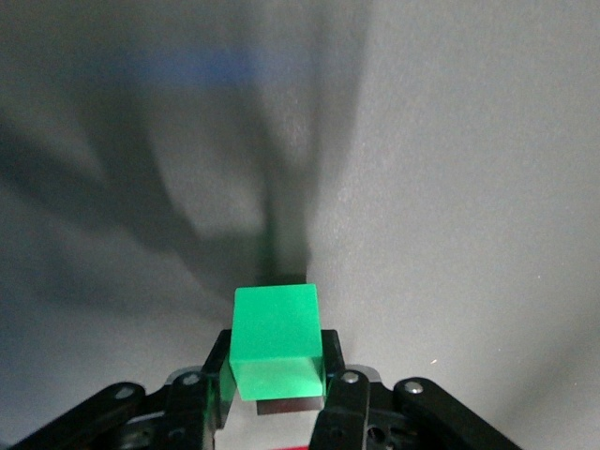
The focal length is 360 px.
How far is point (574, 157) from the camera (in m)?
0.147
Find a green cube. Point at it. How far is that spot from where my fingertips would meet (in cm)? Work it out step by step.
Where the fingertips would meet: at (280, 366), depth ~ 16.4 cm
Green cube: at (276, 355), depth ~ 12.7 cm
Ahead = object depth - fingertip depth = 12.7 - 16.4 = -3.7 cm
Right of the fingertips ~ 0.1 cm
Down from the fingertips ~ -1.8 cm
Straight-line distance = sqrt(ahead**2 + right**2 + down**2) = sqrt((-3.7)**2 + 0.1**2 + (-1.8)**2) = 4.1 cm
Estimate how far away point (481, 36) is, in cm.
11.2
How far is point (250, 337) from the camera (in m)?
0.134
